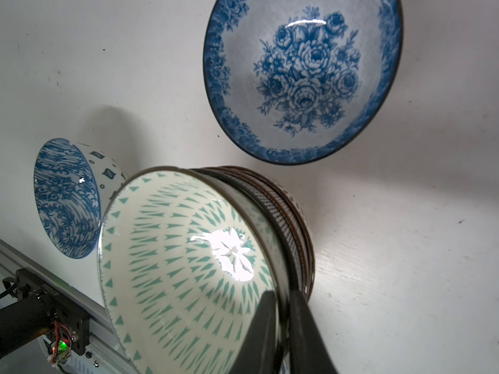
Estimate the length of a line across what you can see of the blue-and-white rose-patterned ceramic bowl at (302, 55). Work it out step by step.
True size: about 11.3 cm
Edge pixels: (204, 75), (395, 75)
Size in pixels = 395 - 204 = 191 px
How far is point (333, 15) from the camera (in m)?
0.14
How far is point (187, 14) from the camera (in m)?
0.21
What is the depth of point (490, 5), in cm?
12.8
